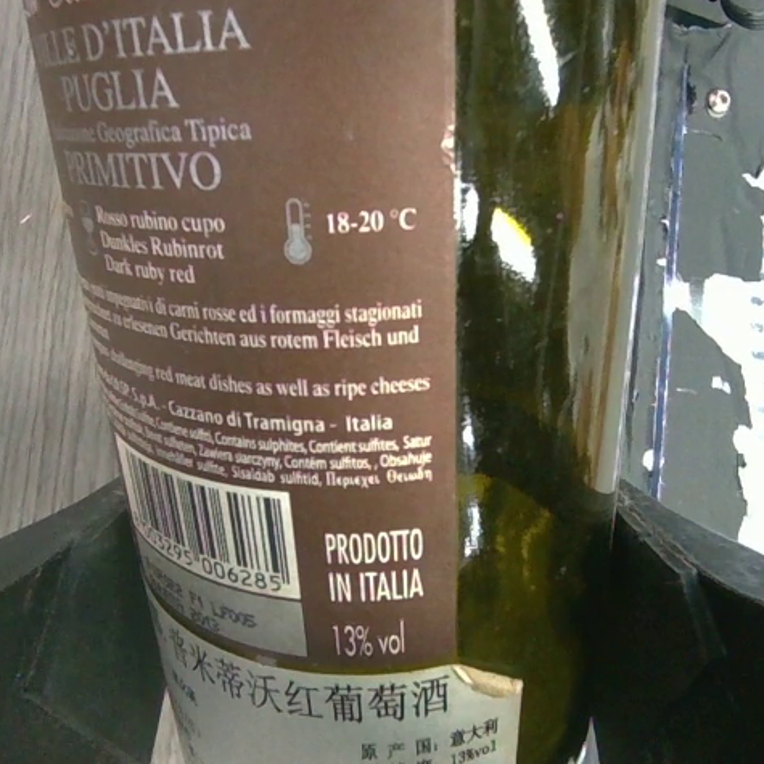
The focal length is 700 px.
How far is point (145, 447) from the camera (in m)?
0.078
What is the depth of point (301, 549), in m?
0.073
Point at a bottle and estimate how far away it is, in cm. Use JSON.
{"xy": [351, 161], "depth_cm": 5.9}
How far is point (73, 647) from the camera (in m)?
0.088
